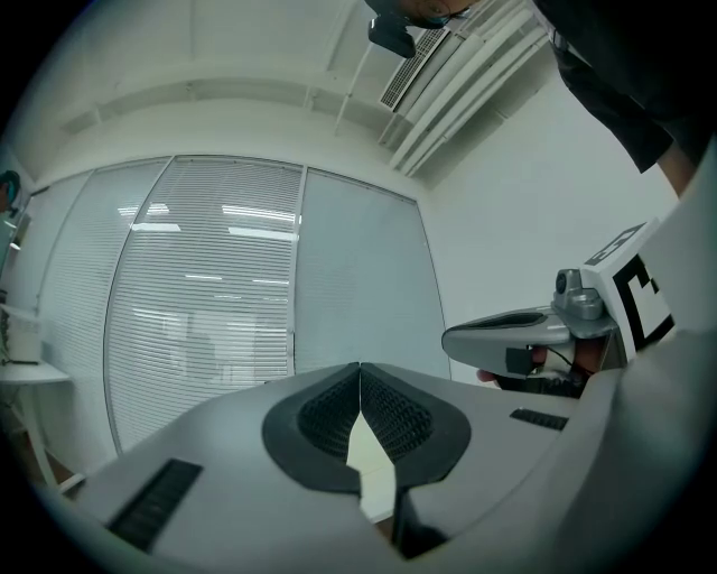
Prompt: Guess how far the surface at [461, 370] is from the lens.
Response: 111.5 centimeters.

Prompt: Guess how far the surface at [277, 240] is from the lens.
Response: 93.9 centimeters.

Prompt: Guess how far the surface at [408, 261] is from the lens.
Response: 136.2 centimeters.

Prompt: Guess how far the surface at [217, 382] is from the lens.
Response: 58.3 centimeters.

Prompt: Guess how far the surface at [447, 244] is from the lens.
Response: 150.9 centimeters.

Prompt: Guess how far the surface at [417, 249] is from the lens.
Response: 147.4 centimeters.

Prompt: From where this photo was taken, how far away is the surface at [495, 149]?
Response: 110.6 centimeters.

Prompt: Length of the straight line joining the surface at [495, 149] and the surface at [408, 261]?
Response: 144.7 centimeters.

